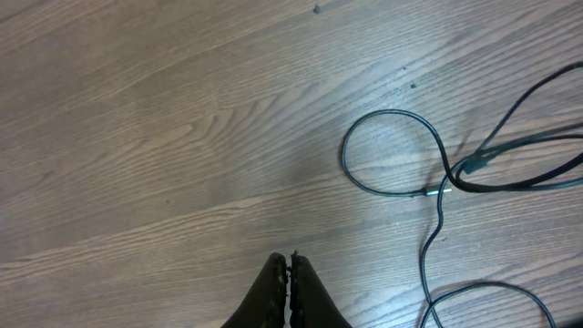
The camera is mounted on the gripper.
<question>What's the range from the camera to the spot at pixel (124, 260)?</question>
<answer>45.1 centimetres</answer>
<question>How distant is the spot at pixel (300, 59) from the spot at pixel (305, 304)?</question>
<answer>36.3 centimetres</answer>
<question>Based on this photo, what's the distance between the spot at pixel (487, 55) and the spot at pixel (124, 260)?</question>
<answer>57.0 centimetres</answer>
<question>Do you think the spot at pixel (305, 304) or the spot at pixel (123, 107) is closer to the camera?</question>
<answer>The spot at pixel (305, 304)</answer>
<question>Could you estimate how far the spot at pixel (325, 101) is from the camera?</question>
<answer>38.3 centimetres</answer>
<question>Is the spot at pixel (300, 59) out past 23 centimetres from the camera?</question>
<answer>Yes</answer>
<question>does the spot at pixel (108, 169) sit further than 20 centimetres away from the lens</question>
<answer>Yes</answer>
